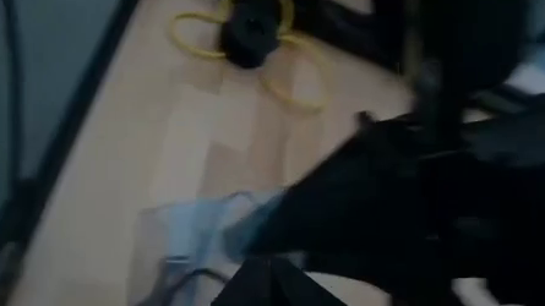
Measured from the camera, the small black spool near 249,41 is 17.4 in away.
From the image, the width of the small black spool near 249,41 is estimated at 2.4 in.
